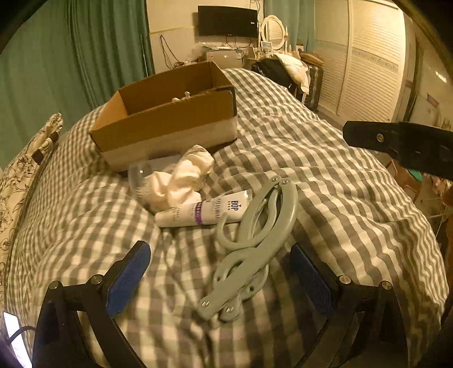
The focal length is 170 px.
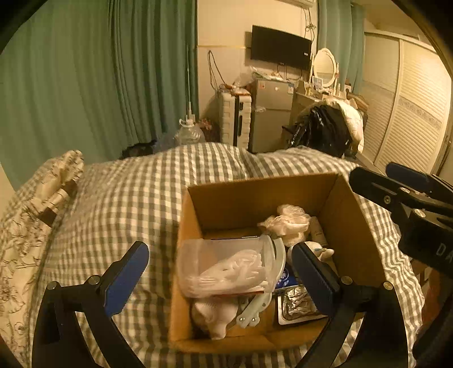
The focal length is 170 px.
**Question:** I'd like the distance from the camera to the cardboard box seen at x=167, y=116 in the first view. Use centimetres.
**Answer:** 20 centimetres

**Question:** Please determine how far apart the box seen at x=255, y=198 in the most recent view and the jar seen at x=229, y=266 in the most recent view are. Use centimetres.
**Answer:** 10 centimetres

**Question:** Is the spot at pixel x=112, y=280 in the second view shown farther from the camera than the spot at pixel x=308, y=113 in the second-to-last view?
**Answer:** no

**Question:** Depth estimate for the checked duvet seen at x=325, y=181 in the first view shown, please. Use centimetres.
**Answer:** 15 centimetres

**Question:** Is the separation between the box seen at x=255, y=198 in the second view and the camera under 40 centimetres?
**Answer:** yes

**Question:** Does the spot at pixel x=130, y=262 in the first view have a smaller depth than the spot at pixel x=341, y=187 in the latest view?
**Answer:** yes

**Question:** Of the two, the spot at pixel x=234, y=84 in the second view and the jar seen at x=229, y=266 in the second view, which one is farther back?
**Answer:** the spot at pixel x=234, y=84 in the second view

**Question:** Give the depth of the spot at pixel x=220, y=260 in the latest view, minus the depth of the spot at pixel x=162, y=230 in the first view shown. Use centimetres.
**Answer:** -4 centimetres

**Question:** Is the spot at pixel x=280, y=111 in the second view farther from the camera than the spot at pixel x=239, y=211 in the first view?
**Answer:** yes

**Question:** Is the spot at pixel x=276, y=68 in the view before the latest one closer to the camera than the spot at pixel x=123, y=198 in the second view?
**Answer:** no

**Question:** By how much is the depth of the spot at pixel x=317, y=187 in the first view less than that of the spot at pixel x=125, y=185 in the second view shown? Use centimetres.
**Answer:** 14 centimetres

